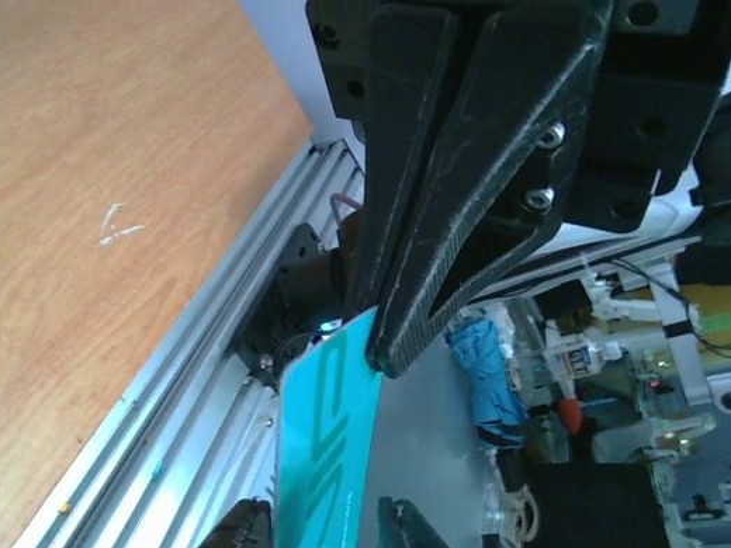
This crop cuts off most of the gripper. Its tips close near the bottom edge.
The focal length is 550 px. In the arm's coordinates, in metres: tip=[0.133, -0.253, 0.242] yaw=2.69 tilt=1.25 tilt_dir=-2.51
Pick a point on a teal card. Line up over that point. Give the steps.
Teal card: pixel (329, 389)
Spot straight below the gripper: (305, 530)
Error right in the image: about -0.008 m (measured parallel to the ground, though from here the point appears right of the landing spot)
Error up in the image: about 0.022 m
Image right, in the arm's axes = (cos(yaw), sin(yaw)) = (cos(2.69), sin(2.69)) = (-0.900, 0.436)
Image up, in the arm's axes = (-sin(yaw), cos(yaw)) = (-0.436, -0.900)
Move = error right * image right + error up * image up = -0.008 * (-0.900, 0.436) + 0.022 * (-0.436, -0.900) = (-0.002, -0.023) m
Goal = tip + move = (0.133, -0.253) + (-0.002, -0.023) = (0.131, -0.276) m
Length of the move = sqrt((-0.002)^2 + (-0.023)^2) = 0.023 m
Lined up before moving (within 0.02 m)? 0.023 >= 0.02, so no
